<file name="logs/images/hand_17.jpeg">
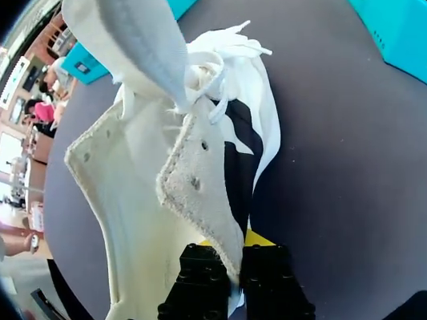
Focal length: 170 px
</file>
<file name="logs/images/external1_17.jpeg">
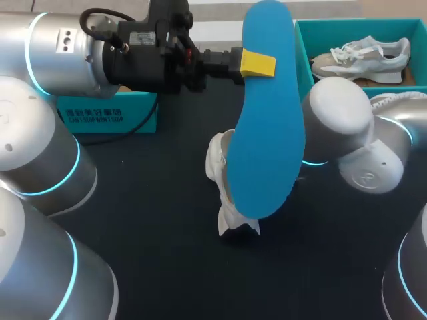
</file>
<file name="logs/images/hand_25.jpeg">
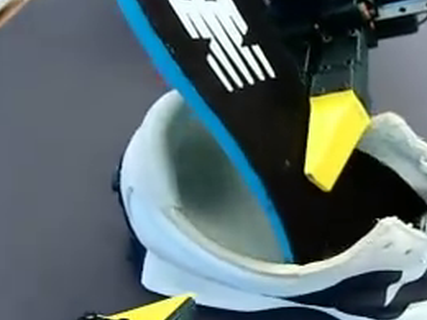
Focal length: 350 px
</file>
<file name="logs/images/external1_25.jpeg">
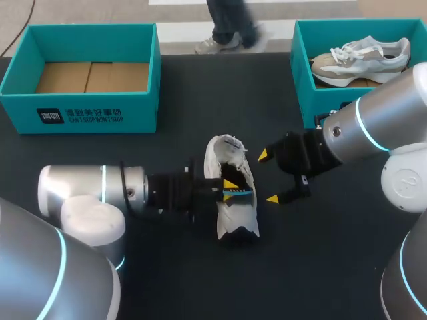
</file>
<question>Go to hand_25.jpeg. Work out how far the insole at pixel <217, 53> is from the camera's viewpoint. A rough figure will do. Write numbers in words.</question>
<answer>One hundred three millimetres</answer>
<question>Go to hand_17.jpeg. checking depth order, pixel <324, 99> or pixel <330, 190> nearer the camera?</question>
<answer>Pixel <330, 190></answer>
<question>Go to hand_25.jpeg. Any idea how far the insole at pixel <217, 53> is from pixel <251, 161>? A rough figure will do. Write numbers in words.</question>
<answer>Thirty-five millimetres</answer>
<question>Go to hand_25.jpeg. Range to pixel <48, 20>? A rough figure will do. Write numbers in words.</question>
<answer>Three hundred fifty-seven millimetres</answer>
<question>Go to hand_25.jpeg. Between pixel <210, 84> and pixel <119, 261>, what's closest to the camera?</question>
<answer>Pixel <210, 84></answer>
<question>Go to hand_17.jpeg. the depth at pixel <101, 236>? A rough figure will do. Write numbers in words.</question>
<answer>Two hundred eleven millimetres</answer>
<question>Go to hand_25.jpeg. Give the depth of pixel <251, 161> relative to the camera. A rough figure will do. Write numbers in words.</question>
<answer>One hundred five millimetres</answer>
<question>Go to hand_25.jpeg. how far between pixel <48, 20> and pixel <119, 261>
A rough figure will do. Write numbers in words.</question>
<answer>Three hundred millimetres</answer>
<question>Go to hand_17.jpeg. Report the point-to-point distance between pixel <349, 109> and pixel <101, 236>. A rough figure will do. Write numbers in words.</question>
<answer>Three hundred eighty millimetres</answer>
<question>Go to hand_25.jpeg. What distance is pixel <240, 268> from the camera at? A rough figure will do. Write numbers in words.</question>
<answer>One hundred thirty-seven millimetres</answer>
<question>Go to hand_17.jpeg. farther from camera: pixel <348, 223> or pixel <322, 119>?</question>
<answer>Pixel <322, 119></answer>
